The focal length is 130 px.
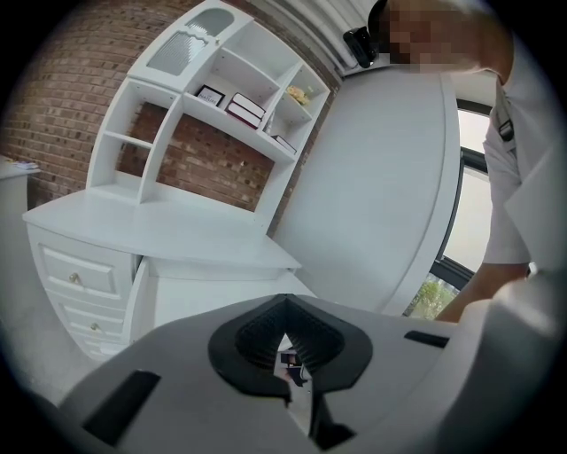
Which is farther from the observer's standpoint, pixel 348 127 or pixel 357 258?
pixel 348 127

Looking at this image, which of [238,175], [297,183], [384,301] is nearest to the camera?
[384,301]

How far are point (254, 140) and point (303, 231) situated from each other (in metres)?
0.742

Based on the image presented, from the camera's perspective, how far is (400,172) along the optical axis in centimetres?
62.3

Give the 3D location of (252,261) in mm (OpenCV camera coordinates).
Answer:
(-111, 122, 469)

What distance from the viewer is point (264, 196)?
3.157 ft

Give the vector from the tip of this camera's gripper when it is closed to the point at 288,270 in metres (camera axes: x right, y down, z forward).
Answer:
(0.018, 0.155, 0.514)

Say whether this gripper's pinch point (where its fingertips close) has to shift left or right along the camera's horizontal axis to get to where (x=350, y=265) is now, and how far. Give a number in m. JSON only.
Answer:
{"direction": "right", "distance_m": 0.412}

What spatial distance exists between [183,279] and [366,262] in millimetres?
879

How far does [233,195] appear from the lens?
95.3 cm

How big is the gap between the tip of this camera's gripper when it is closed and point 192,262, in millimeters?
350

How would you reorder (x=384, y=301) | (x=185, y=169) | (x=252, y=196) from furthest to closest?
(x=252, y=196) > (x=185, y=169) > (x=384, y=301)

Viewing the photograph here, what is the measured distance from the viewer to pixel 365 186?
2.547ft

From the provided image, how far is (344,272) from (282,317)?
0.820m

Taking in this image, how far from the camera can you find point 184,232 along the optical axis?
43.4cm

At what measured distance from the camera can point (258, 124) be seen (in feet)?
1.823

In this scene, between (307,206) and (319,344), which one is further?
(307,206)

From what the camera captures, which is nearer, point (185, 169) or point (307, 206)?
point (185, 169)

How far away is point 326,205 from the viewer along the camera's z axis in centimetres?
96.7

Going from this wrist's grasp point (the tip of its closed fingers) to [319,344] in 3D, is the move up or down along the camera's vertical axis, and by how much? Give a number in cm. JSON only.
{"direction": "down", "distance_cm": 1.8}

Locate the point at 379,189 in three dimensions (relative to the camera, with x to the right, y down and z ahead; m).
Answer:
(0.598, -0.236, 0.708)

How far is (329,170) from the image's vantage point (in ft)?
3.286

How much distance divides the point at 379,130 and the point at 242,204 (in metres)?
1.192

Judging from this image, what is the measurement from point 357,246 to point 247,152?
38.68 inches

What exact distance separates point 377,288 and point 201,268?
85.1 centimetres

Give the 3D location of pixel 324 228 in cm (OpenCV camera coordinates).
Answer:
(30.3, 0.7, 94.5)

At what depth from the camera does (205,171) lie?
777mm
